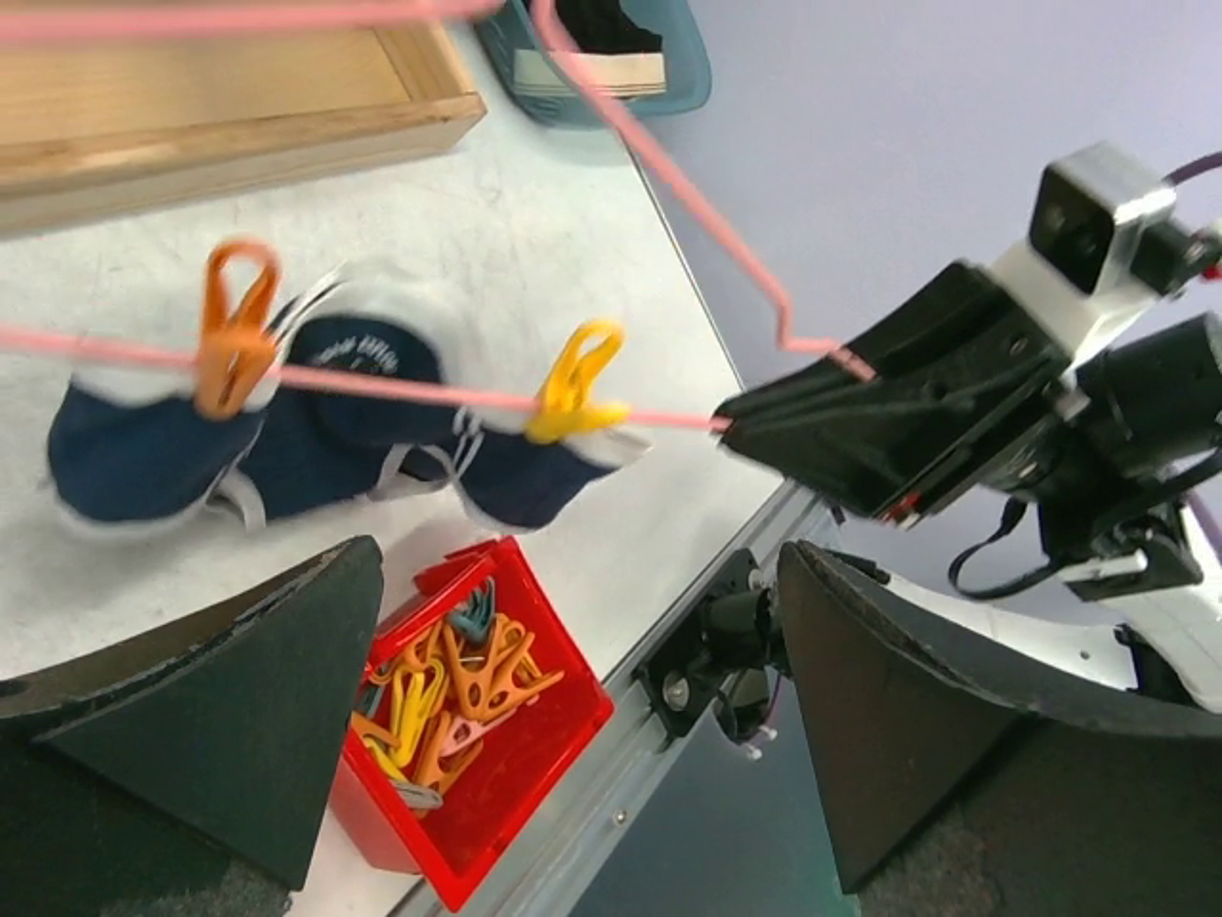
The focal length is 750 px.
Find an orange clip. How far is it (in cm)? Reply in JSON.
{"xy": [235, 358], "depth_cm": 20.4}
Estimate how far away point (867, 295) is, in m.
0.761
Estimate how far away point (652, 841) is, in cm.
53.5
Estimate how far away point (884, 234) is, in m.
0.730
